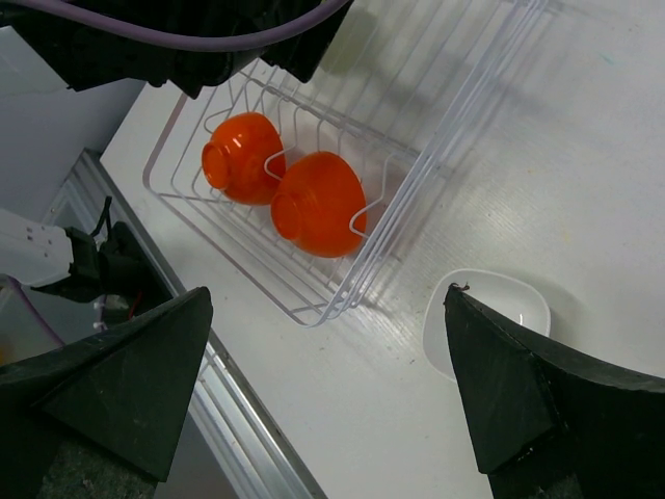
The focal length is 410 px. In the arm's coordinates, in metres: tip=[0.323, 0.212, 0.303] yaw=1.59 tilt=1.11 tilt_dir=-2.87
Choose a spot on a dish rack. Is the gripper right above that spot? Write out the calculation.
Dish rack: pixel (398, 90)
Spot straight below the gripper: (475, 310)
Error right in the image ≈ -0.071 m
Error up in the image ≈ 0.253 m
Image right, in the arm's axes = (cos(yaw), sin(yaw)) = (cos(1.59), sin(1.59)) = (-0.019, 1.000)
Image up, in the arm's axes = (-sin(yaw), cos(yaw)) = (-1.000, -0.019)
Move = error right · image right + error up · image up = -0.071 · (-0.019, 1.000) + 0.253 · (-1.000, -0.019) = (-0.252, -0.076) m
Goal = tip + move = (0.323, 0.212) + (-0.252, -0.076) = (0.071, 0.136) m
Distance to move = √((-0.252)² + (-0.076)²) = 0.263 m
Lined up (within 0.02 m)? 0.263 ≥ 0.02, so no
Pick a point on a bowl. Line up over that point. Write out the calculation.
Bowl: pixel (243, 161)
Spot straight below the gripper: (475, 310)
Error right in the image ≈ -0.216 m
Error up in the image ≈ 0.161 m
Image right, in the arm's axes = (cos(yaw), sin(yaw)) = (cos(1.59), sin(1.59)) = (-0.019, 1.000)
Image up, in the arm's axes = (-sin(yaw), cos(yaw)) = (-1.000, -0.019)
Move = error right · image right + error up · image up = -0.216 · (-0.019, 1.000) + 0.161 · (-1.000, -0.019) = (-0.157, -0.219) m
Goal = tip + move = (0.323, 0.212) + (-0.157, -0.219) = (0.166, -0.007) m
Distance to move = √((-0.157)² + (-0.219)²) = 0.269 m
Lined up before the move (within 0.02 m)? 0.269 ≥ 0.02, so no
